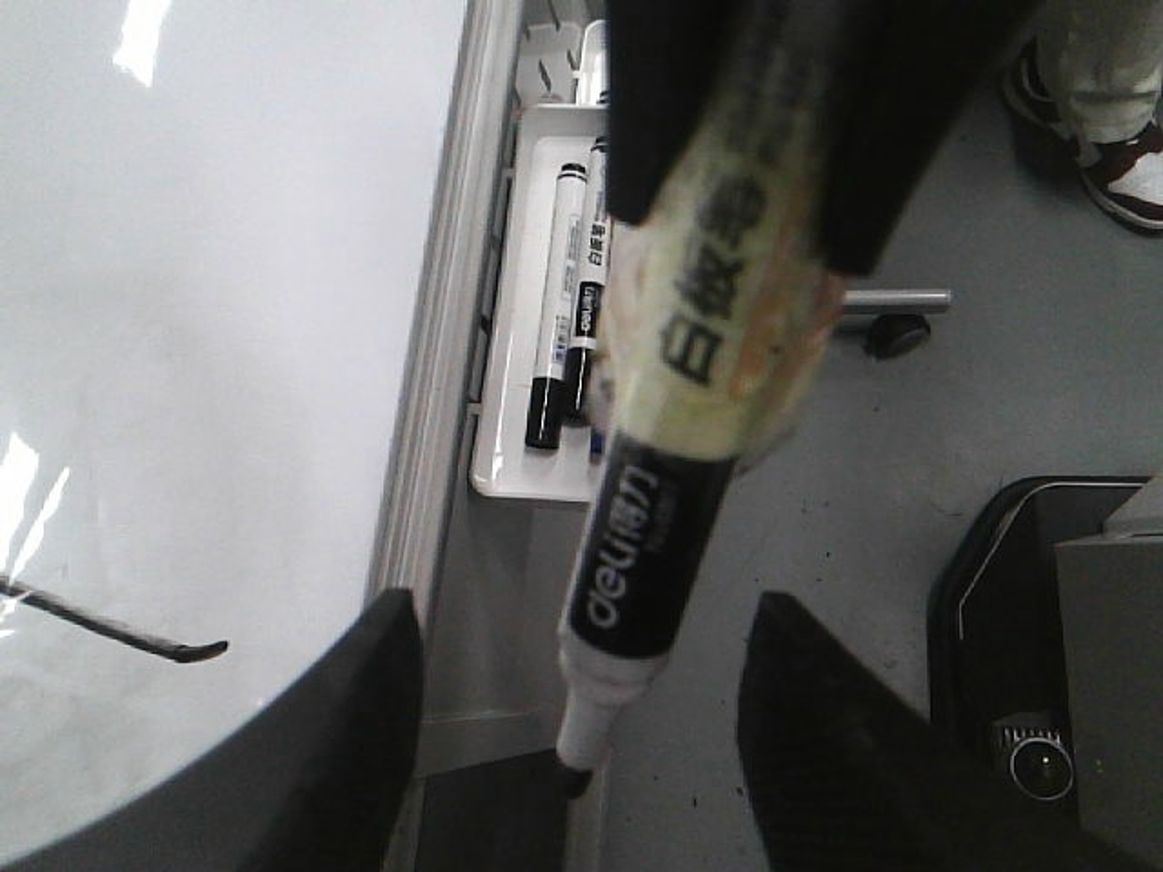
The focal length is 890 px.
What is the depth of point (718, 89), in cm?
8.2
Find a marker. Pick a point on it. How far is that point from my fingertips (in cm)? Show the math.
Where the fingertips would meet: pixel (579, 654), depth ≈ 11.6 cm
Marker: pixel (547, 398), depth ≈ 40.9 cm
Forward = object depth - fingertip depth = 40.9 - 11.6 = 29.3 cm
Right of the fingertips ≈ -1.6 cm
Down from the fingertips ≈ -3.3 cm
Total distance = √(forward² + right² + down²) = √(29.3² + (-1.6)² + (-3.3)²) = 29.5 cm
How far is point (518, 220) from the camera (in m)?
0.437
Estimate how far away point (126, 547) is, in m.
0.203
